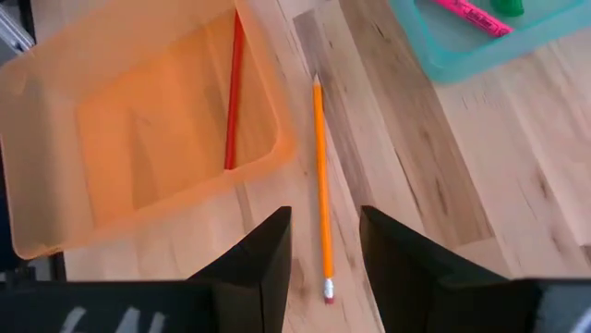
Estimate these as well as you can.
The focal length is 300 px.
Within 4 centimetres, is the end effector aimed at the orange pencil at (322,222)? Yes or no?
No.
Which horizontal and vertical shift centers the end effector on the red pencil at (232,88) in cm? A rough figure will do.
Left: 8 centimetres / up: 3 centimetres.
what's the forward distance to the orange pencil at (322,222) from the fingertips along the gripper's axis
Give it in cm. A rough figure will do.
About 12 centimetres.
After a 10 centimetres push forward along its pointing axis, is the end effector still shy of the red pencil at (232,88)? Yes or no?
Yes.
